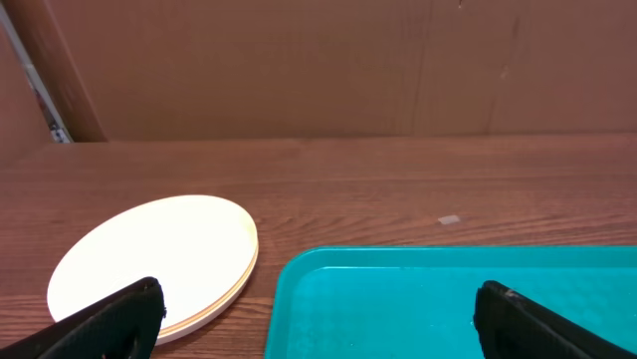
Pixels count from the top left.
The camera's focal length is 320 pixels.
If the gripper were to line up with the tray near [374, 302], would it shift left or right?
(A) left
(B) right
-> B
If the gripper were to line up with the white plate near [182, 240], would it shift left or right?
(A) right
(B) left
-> B
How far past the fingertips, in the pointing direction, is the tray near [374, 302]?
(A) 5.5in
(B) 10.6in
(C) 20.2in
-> A
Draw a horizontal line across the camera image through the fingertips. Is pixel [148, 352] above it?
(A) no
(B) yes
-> A
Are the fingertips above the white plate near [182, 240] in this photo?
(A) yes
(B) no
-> B
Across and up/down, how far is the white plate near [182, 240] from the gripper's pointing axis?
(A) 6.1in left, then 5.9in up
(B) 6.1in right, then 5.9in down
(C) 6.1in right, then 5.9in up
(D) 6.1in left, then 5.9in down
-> D
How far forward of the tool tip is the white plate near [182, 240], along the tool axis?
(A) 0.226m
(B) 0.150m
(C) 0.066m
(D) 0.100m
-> A
